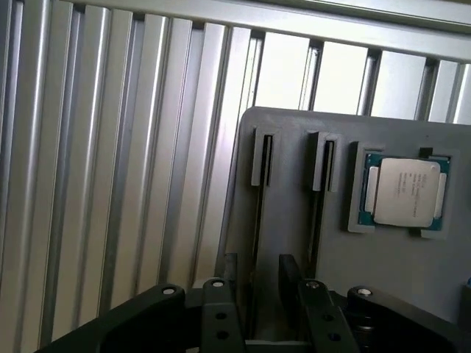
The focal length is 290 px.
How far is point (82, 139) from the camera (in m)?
0.198
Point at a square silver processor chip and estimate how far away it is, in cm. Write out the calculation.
Location: (408, 184)
Edges: (402, 225), (411, 159)
Size in pixels = √((411 − 402)² + (225 − 159)²) = 67 px
Physical size ≈ 4.2 cm
Distance = focal length × physical size ÷ size in pixels = 290 × 4.2 ÷ 67 = 18.2 cm
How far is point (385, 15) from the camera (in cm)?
19.1
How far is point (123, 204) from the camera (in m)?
0.202
